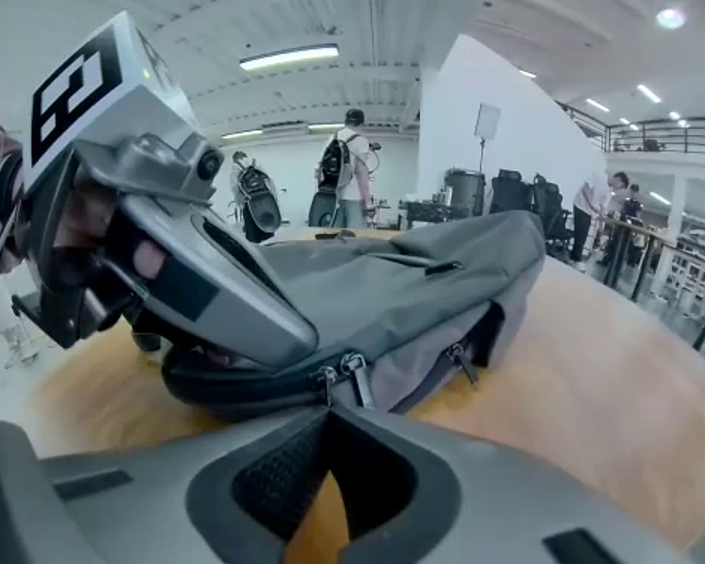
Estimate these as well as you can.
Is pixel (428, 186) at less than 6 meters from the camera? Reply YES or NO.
YES

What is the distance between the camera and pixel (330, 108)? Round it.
Roughly 4.5 meters from the viewpoint.

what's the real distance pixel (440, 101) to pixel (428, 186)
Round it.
It comes to 1.3 meters.

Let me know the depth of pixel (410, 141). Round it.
Depth: 5.3 meters.

